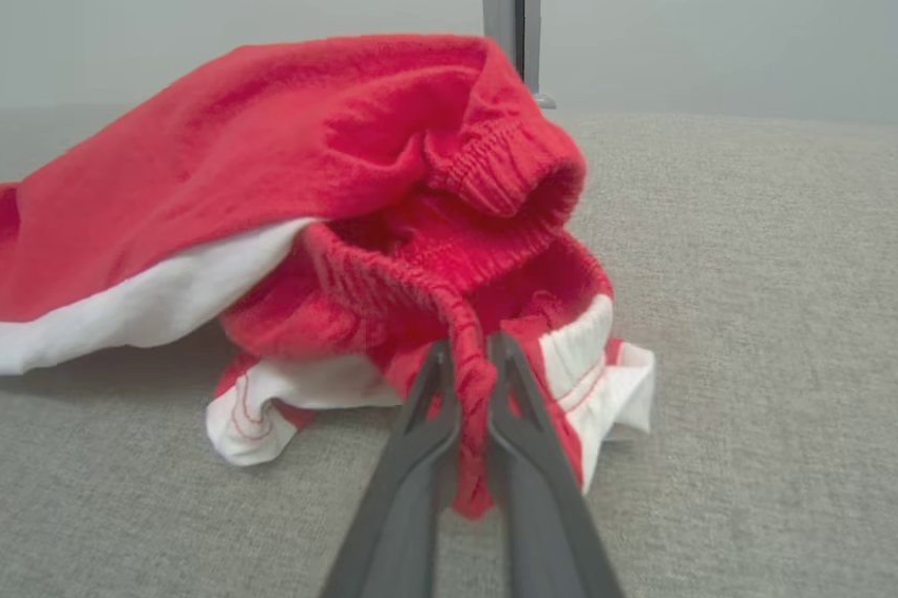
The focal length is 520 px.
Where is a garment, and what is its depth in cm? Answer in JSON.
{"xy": [323, 196], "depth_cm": 12.2}
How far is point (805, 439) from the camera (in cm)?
15.2
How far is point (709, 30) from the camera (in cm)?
55.6
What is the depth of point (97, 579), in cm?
13.9
